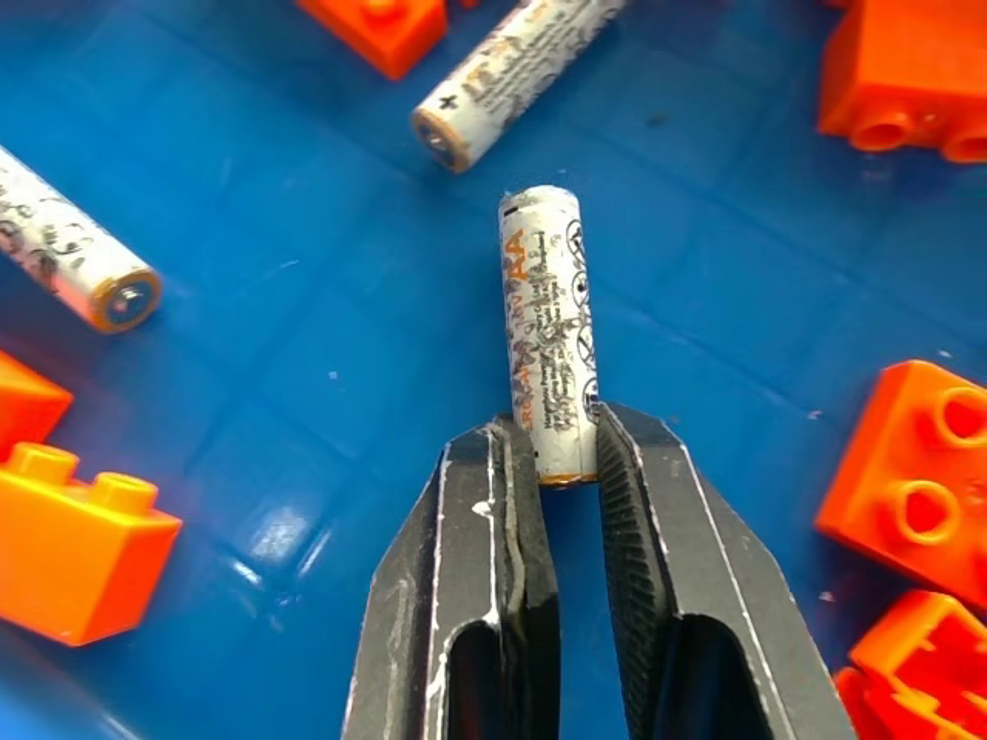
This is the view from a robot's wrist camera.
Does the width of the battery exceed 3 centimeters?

no

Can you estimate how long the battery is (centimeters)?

~4.8 centimeters

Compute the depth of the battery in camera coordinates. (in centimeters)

~9.8 centimeters

